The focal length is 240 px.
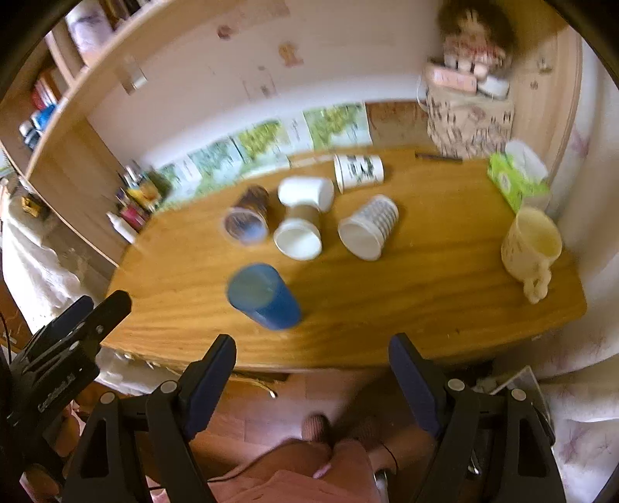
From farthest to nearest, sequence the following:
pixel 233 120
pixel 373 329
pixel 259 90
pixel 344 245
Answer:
pixel 233 120 → pixel 259 90 → pixel 344 245 → pixel 373 329

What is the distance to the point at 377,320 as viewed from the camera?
317mm

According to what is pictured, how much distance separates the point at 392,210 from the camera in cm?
34.7

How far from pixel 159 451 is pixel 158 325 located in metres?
0.468

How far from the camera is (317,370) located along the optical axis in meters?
0.321

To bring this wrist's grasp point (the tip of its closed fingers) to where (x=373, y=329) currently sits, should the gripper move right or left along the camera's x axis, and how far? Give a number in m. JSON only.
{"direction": "right", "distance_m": 0.081}

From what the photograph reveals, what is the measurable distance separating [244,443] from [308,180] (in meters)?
1.167

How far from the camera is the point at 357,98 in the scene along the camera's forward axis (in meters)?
0.461

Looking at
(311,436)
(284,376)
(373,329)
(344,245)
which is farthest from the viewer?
(284,376)

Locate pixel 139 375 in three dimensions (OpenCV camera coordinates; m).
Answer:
(-0.672, 0.396, 0.683)

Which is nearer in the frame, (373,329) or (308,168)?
(373,329)

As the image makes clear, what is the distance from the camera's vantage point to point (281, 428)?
3.006 ft

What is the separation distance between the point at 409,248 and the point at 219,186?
515 millimetres

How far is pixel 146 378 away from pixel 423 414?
1017mm

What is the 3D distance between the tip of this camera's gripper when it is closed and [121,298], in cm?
13.4

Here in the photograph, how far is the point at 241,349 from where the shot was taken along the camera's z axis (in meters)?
0.346

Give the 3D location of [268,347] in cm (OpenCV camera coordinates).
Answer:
(-6.6, 11.0, 33.7)

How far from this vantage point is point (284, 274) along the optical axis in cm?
39.5

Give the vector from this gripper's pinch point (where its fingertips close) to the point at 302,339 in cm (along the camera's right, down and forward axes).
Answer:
(-1.7, 5.8, 20.3)

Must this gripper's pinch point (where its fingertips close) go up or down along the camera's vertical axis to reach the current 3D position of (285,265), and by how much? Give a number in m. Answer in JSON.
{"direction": "up", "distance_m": 0.049}

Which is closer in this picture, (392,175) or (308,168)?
(392,175)

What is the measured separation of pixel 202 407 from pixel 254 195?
0.414 m

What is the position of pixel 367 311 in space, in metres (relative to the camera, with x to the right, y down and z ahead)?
(0.077, 0.053, 0.328)

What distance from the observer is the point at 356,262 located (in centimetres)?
37.2

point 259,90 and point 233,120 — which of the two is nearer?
point 259,90

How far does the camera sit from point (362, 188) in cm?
44.9

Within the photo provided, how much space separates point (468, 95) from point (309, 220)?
16.85 inches
